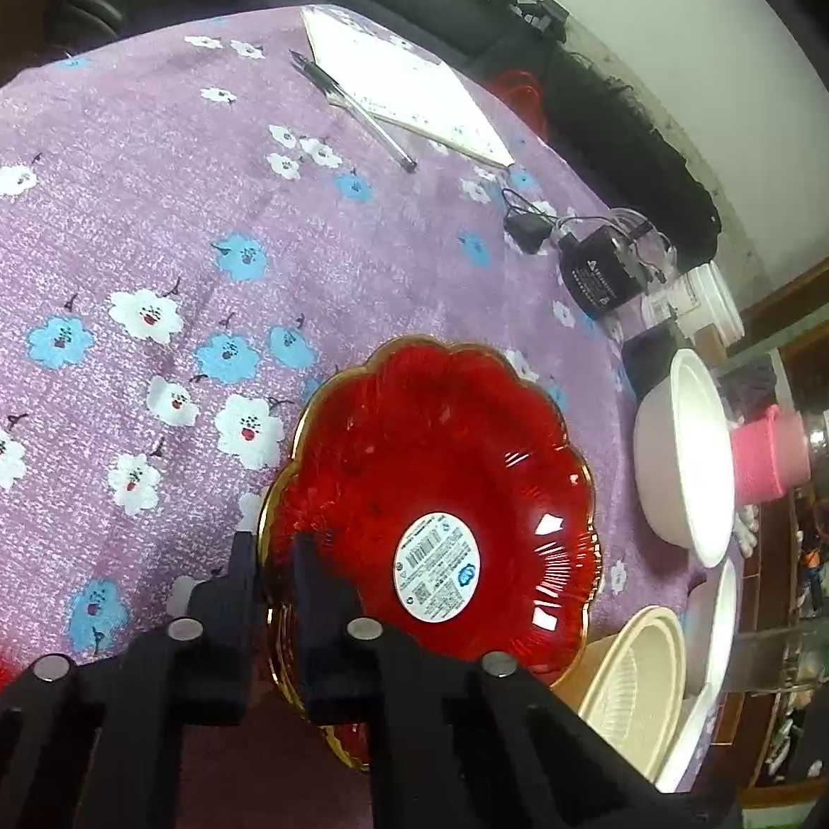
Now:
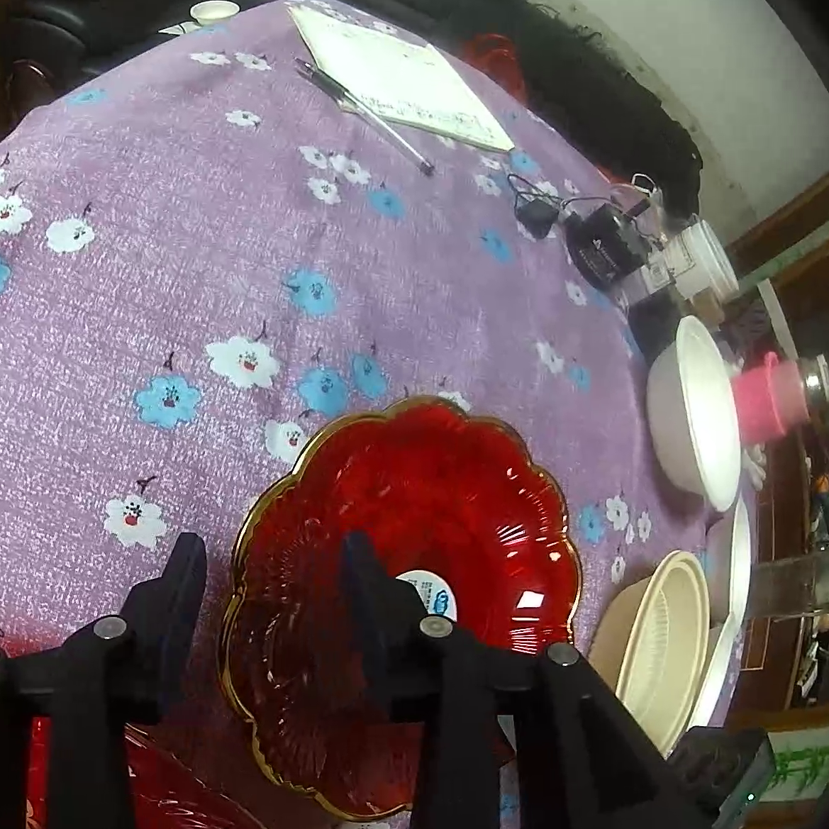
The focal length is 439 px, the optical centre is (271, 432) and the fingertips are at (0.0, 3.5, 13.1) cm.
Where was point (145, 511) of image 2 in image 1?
[8, 449]
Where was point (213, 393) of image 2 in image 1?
[105, 339]
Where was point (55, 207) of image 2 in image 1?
[8, 153]
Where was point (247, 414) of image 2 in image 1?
[134, 365]
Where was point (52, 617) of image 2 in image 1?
out of view
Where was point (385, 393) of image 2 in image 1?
[313, 367]
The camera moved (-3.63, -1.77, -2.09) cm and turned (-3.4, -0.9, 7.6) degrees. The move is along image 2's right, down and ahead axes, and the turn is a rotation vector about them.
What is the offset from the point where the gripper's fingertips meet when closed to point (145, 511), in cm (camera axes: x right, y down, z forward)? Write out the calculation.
Match in image 1: (8, 449)
Lens distortion: too large to triangulate
Estimated depth ≈ 14.0 cm
Right of the camera ≈ -4.2 cm
Down from the camera ≈ 2.6 cm
From the fingertips = (right, down, depth) - fingertips = (-4.2, 2.6, 14.0) - (0.0, 3.5, 13.1) = (-4.2, -0.9, 0.9) cm
Would closing now pinch that exact spot? maybe
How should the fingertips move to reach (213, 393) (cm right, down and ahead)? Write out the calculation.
Match in image 1: (105, 339)
Lens distortion: too large to triangulate
Estimated depth ≈ 15.6 cm
Right of the camera = (x - centre x) · depth / focal length = (213 - 271) · 15.6 / 439 = -2.1 cm
Down from the camera = (y - centre y) · depth / focal length = (393 - 432) · 15.6 / 439 = -1.4 cm
From the fingertips = (right, down, depth) - fingertips = (-2.1, -1.4, 15.6) - (0.0, 3.5, 13.1) = (-2.1, -4.9, 2.5) cm
Would closing now pinch that exact spot? no
